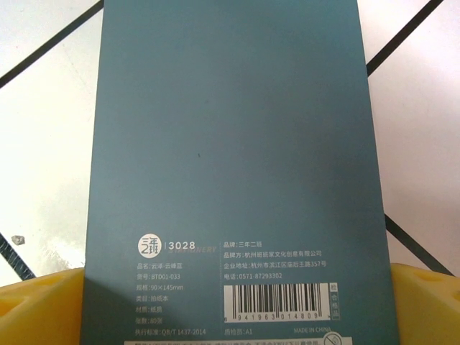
> Vertical misalignment, gripper frame, to the flat teal notebook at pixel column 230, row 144: how much and which way? Answer in a sentence.
It's 3.9 cm up.
> Determine the axial distance between the fingertips and the flat teal notebook. Tell me briefly.
Still 2.3 cm.
